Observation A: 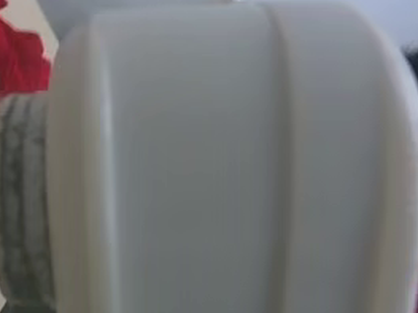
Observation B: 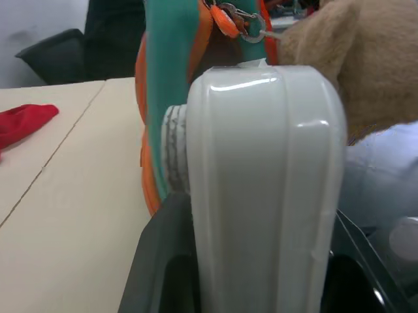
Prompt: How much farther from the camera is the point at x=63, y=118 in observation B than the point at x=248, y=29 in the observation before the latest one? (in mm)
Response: 461 millimeters.

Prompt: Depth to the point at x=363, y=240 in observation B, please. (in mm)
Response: 66 millimeters.

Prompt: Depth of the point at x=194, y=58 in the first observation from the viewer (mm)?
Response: 58 millimeters.

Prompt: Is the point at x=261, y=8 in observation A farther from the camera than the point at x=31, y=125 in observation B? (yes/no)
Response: No.

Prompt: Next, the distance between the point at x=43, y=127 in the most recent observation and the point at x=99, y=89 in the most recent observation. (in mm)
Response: 164 millimeters.

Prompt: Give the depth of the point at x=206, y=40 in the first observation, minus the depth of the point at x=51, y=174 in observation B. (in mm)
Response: -322 millimeters.

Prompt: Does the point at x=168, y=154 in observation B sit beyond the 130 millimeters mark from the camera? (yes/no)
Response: No.

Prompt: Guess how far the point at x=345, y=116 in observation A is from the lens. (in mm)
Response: 59 millimeters.

